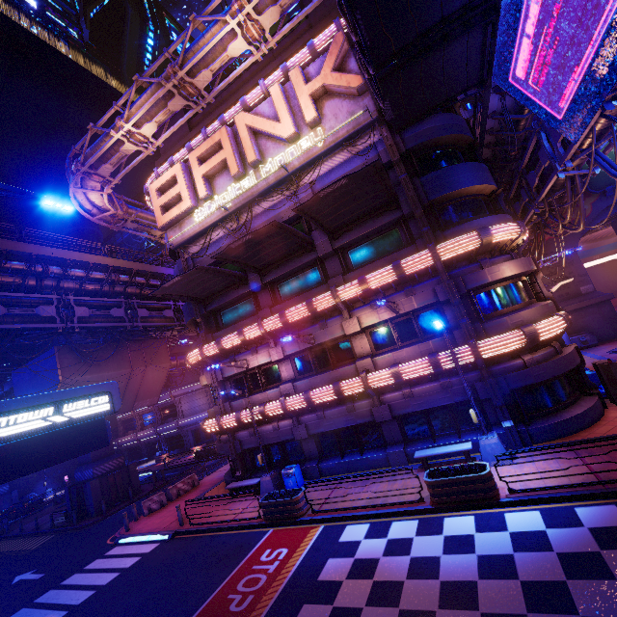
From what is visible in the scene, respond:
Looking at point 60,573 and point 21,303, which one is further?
point 21,303

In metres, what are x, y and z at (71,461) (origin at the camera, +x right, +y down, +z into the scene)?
(-37.93, 24.49, 49.44)

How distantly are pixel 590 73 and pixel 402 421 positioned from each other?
1493 cm

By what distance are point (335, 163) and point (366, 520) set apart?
669 inches

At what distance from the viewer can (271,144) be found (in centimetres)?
1805

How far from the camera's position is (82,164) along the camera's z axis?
21.7 m

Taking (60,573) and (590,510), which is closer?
(590,510)

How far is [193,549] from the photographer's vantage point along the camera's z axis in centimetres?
1397

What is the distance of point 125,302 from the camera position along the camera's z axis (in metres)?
26.9

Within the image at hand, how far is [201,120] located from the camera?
2497 centimetres

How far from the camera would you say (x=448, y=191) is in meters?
14.9

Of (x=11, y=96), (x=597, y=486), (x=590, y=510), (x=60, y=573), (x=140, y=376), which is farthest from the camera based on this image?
(x=11, y=96)

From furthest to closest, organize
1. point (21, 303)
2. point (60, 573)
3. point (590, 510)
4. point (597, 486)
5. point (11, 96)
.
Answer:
point (11, 96)
point (21, 303)
point (60, 573)
point (597, 486)
point (590, 510)

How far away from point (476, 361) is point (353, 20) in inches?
501

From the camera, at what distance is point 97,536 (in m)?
20.3

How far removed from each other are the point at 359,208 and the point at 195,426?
4202 cm

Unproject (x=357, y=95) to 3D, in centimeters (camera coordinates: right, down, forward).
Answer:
(248, -1083, 1572)

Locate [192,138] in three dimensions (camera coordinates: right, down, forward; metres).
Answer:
(-9.24, -13.53, 24.53)

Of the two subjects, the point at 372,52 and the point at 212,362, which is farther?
the point at 212,362

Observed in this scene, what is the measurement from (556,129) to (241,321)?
1784 cm

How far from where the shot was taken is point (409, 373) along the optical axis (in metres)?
14.5

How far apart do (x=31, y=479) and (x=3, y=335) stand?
39372 millimetres

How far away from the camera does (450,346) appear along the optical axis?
44.4ft
